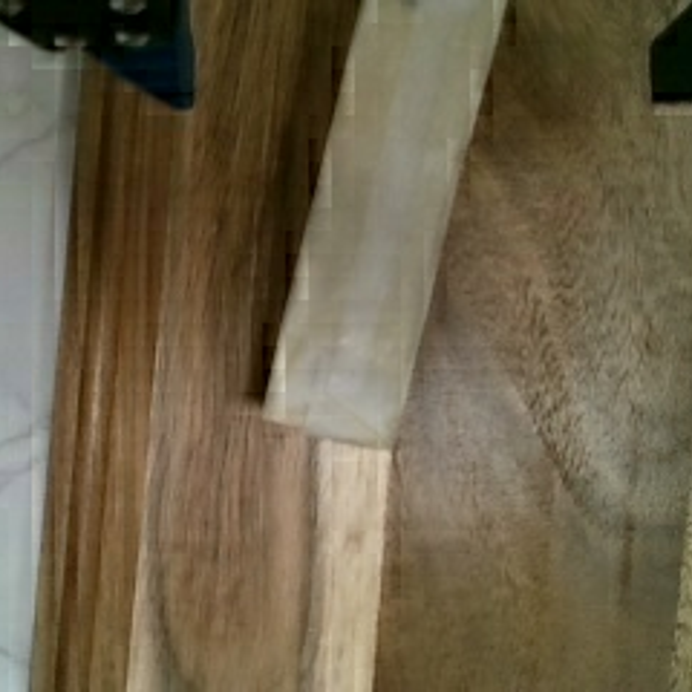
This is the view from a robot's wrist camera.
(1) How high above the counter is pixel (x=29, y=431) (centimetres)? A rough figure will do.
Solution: about 0 centimetres
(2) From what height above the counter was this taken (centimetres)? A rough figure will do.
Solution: about 25 centimetres
